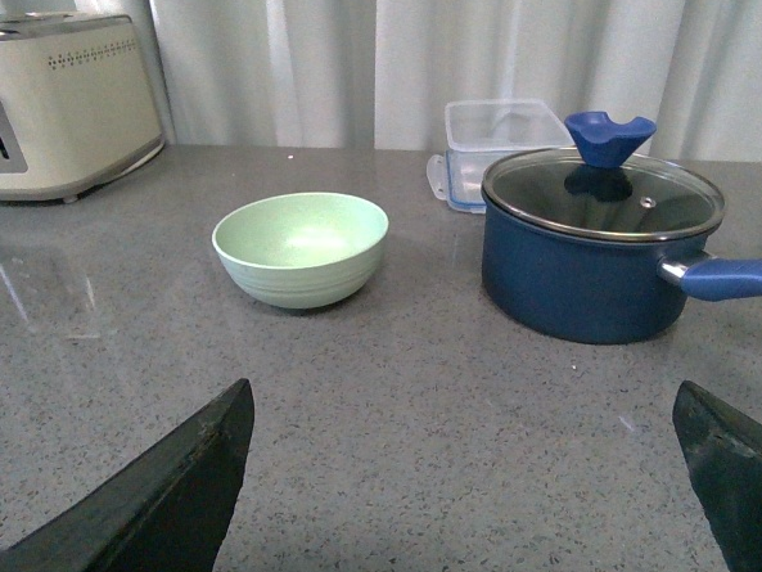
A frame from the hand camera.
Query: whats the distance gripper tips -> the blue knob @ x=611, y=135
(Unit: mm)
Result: 295 mm.
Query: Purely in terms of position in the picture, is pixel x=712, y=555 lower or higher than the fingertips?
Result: Lower.
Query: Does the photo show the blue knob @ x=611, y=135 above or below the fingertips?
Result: Above.
